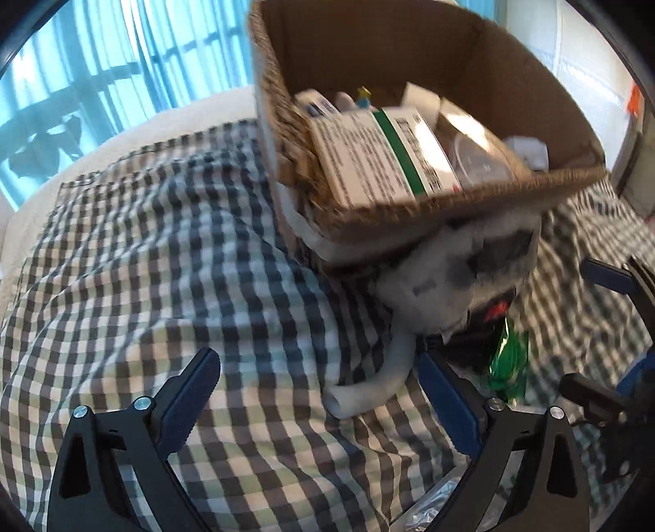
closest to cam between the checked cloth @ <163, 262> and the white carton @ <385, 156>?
white carton
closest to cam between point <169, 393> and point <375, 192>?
point <169, 393>
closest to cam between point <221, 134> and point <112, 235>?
point <112, 235>
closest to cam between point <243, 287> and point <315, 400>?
point <315, 400>
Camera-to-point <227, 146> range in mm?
228
